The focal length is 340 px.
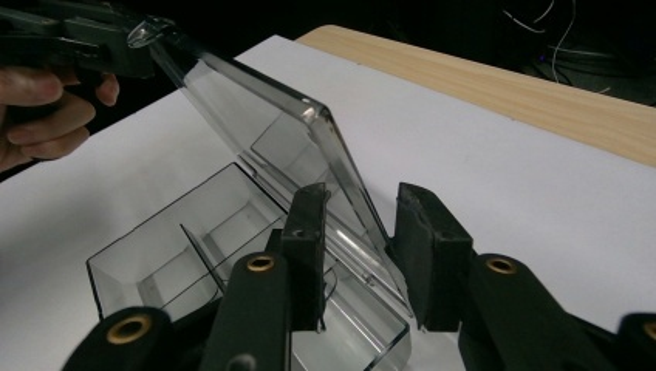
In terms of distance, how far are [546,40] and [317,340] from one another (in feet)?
5.236

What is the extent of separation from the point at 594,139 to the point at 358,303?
9.72 inches

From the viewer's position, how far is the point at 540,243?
21.0 cm

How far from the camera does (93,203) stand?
35.4 cm

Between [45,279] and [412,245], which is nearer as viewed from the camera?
[412,245]

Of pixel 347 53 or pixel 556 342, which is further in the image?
pixel 347 53

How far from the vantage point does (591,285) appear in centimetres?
18.6

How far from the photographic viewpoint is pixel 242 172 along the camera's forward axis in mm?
258

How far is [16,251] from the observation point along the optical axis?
0.330 metres

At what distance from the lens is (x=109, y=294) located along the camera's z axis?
219 mm

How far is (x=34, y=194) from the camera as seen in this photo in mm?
394

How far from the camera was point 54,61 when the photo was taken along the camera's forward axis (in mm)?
171

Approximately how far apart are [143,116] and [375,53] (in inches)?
13.13

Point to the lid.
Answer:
(256,116)

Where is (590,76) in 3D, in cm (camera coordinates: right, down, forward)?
(102.2, -42.3, 129.6)

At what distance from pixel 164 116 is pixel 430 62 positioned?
1.160 feet

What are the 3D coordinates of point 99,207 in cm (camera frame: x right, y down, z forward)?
(-23.5, 2.3, 34.6)

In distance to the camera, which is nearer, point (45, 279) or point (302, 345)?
point (302, 345)
